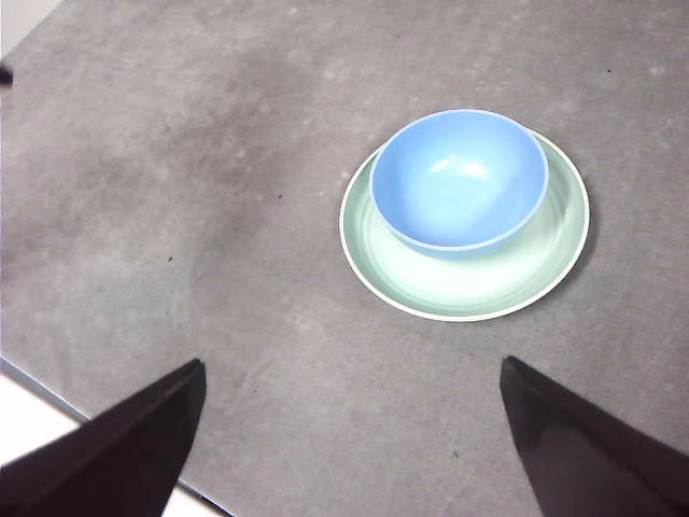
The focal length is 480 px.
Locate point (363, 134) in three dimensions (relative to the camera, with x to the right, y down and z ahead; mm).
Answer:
(10, -126, 498)

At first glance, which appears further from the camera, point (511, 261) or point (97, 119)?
point (97, 119)

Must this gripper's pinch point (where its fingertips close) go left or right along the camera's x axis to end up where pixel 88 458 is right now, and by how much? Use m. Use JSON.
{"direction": "left", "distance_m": 0.043}

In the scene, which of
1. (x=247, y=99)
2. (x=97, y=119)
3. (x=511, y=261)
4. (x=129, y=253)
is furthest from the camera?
(x=97, y=119)

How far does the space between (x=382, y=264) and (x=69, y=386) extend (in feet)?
0.969

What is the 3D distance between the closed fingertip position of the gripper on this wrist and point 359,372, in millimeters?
263

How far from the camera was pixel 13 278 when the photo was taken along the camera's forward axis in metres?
0.506

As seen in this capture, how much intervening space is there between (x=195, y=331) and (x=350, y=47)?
36.4cm

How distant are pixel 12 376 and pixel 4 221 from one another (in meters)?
0.198

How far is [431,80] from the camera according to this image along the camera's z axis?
0.514 metres

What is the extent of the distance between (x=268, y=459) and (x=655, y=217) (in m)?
0.355

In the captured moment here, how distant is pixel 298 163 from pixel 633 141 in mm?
309

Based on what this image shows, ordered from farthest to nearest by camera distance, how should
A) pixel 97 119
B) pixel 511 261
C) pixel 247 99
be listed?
pixel 97 119 → pixel 247 99 → pixel 511 261

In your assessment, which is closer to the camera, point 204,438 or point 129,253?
point 204,438

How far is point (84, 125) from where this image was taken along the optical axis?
0.602m

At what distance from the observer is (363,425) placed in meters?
0.359

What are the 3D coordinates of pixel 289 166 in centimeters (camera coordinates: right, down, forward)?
(-6.6, -9.3, 49.7)

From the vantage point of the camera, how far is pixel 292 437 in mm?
366

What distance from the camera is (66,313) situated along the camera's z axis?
46.8cm

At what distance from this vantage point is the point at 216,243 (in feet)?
1.539

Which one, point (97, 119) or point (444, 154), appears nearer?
point (444, 154)

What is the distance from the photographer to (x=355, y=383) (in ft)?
1.230

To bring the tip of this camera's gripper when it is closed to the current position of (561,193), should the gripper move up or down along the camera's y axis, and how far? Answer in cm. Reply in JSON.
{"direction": "up", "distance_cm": 8.2}

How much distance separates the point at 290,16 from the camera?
2.030ft

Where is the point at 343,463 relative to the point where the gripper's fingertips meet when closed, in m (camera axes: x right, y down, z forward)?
(-0.008, 0.119, 0.226)

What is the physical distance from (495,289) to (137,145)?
0.432 metres

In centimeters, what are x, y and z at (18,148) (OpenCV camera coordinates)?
(-41.8, -13.7, 60.9)
